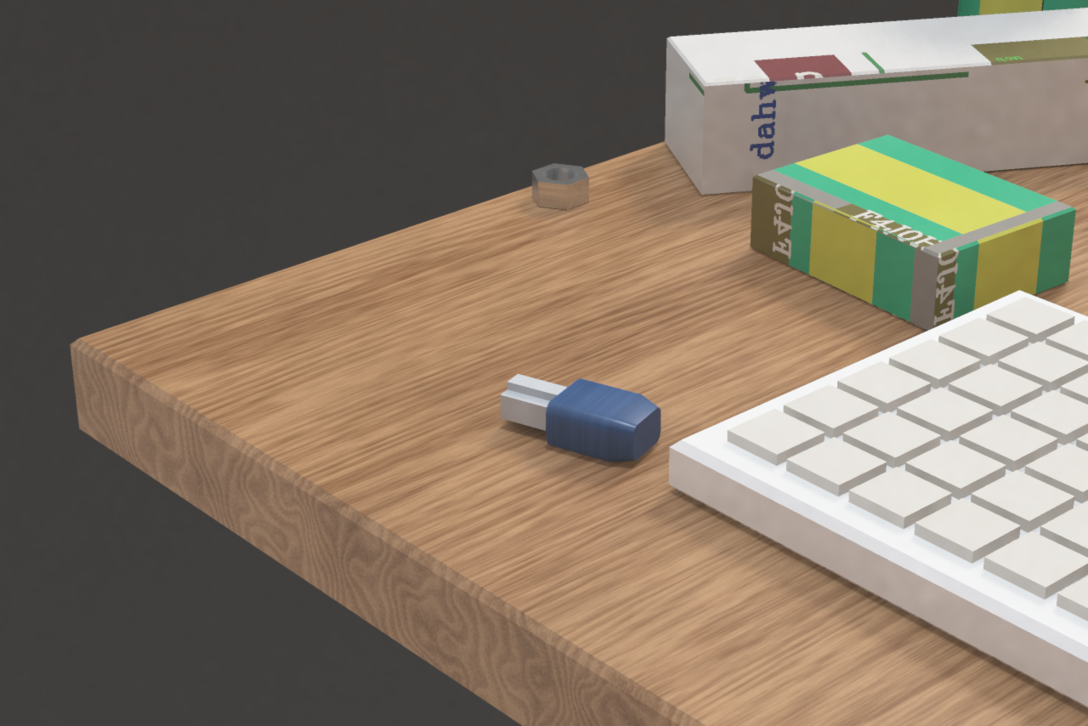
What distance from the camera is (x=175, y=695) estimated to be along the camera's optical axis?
113.3 cm

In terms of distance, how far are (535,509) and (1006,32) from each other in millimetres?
286

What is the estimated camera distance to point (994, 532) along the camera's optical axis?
480mm

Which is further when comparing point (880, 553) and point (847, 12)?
point (847, 12)

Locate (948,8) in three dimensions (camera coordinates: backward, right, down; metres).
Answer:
(-1.372, 0.248, -0.218)

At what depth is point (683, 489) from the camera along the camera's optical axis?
52.6 cm

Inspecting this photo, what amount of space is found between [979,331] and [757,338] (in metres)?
0.064

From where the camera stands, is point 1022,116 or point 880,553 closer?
point 880,553

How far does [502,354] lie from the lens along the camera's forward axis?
597 millimetres

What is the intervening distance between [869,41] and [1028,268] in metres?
0.124

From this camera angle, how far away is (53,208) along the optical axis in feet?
3.240

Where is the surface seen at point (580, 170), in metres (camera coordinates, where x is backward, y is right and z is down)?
(-0.693, 0.011, -0.060)

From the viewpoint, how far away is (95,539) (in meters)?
1.065

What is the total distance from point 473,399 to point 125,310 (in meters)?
0.492

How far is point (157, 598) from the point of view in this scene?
1.104 metres

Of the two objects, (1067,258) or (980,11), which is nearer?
(1067,258)

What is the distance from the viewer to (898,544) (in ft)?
1.579
